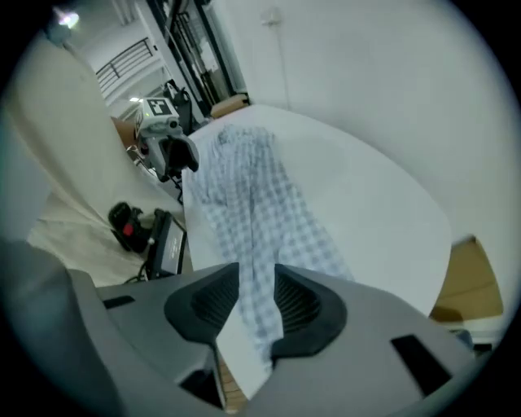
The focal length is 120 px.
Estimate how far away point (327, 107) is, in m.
0.406
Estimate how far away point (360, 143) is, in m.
0.317
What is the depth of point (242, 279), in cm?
19.5
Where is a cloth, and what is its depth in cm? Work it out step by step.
Pixel: (261, 221)
Endpoints: (224, 257), (310, 213)
Apparent size = sqrt((310 - 224)^2 + (257 - 213)^2) = 97 px
True size: about 19.1 cm
Distance = focal length * true size / apparent size = 120 * 19.1 / 97 = 23.6 cm
